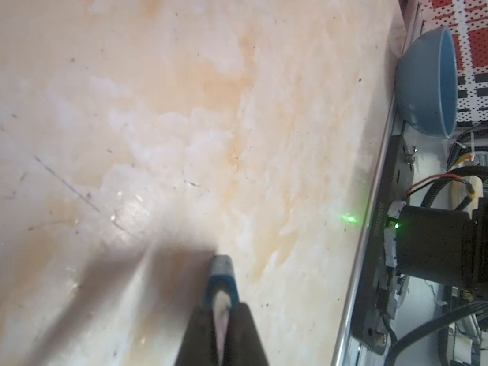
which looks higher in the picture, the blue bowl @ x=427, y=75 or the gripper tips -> The blue bowl @ x=427, y=75.
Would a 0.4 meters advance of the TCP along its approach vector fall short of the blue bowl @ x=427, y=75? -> No.
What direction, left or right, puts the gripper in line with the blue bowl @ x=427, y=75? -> Right.
